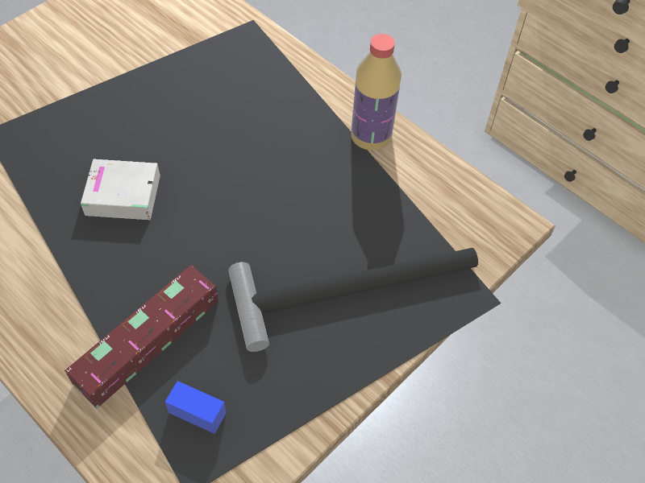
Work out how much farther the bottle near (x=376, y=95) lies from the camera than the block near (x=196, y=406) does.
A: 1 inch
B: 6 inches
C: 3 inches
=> B
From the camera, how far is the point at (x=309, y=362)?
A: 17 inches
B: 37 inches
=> B
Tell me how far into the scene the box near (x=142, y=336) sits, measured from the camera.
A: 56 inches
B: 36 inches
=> B
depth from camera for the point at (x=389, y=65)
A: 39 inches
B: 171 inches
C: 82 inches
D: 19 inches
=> A
